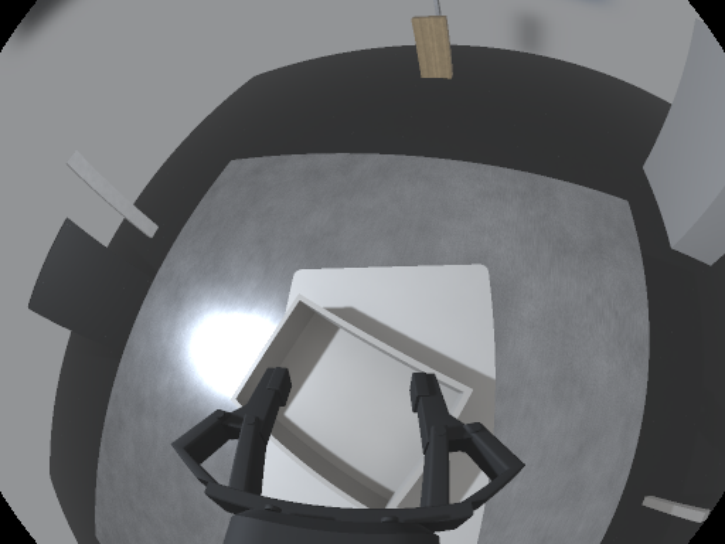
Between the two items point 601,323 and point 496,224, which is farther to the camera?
point 496,224

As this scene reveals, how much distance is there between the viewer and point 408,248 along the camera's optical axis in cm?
30.4

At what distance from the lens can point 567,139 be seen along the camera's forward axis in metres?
1.432

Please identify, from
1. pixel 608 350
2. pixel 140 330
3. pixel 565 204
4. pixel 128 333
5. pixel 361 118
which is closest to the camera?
pixel 608 350

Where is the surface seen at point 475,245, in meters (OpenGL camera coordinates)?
(0.130, 0.030, -0.284)

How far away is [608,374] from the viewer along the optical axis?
0.174 m

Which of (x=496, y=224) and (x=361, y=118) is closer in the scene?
(x=496, y=224)

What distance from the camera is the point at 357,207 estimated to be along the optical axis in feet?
1.162

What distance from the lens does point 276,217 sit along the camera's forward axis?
38.8 cm

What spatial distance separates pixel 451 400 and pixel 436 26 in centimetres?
292.9

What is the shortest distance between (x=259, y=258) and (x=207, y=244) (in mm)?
141

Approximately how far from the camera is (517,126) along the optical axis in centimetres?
159.7

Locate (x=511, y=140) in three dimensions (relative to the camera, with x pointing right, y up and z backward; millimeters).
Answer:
(1083, 949, -1535)

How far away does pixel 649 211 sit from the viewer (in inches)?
39.17

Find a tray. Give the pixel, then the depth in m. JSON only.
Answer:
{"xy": [347, 405], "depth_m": 0.233}

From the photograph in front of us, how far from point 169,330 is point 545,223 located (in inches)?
22.62

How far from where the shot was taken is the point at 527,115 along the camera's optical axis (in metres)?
1.645

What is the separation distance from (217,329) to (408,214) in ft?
0.986
